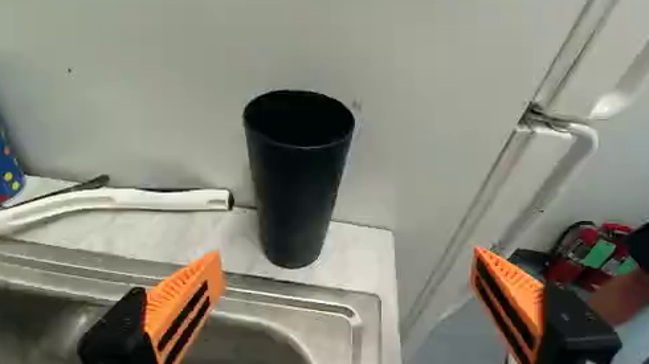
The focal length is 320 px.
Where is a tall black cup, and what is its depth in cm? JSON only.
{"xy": [297, 130], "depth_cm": 30.5}
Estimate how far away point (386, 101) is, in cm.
29.5
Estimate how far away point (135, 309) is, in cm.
12.0
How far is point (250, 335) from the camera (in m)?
0.305
